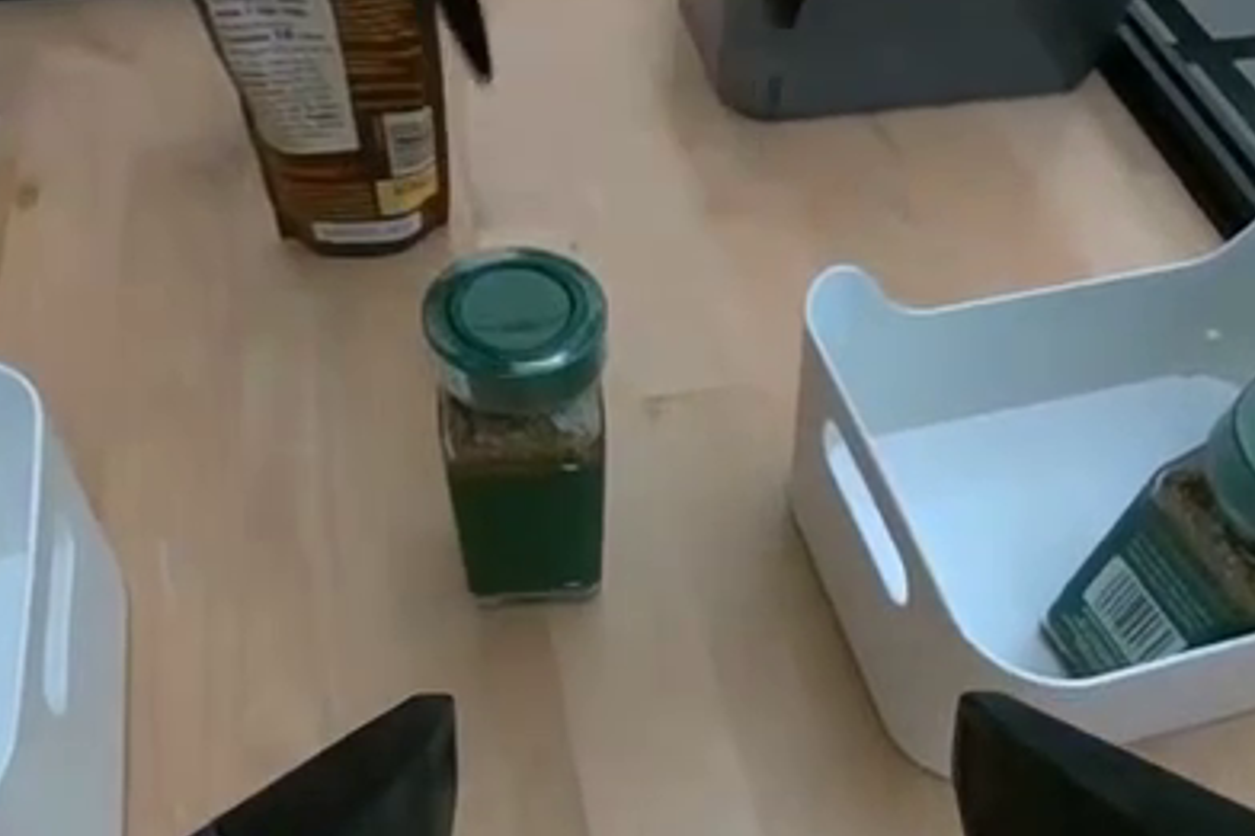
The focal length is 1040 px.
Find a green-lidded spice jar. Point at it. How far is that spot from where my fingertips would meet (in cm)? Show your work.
Where the fingertips would meet: pixel (713, 734), depth ≈ 10.9 cm
Green-lidded spice jar: pixel (517, 427), depth ≈ 25.6 cm
Ahead = object depth - fingertip depth = 25.6 - 10.9 = 14.7 cm
Right of the fingertips ≈ -3.4 cm
Down from the fingertips ≈ -5.0 cm
Straight-line distance = √(ahead² + right² + down²) = √(14.7² + (-3.4)² + (-5.0)²) = 15.9 cm
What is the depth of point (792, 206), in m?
0.433
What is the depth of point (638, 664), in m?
0.317
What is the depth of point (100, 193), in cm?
42.9
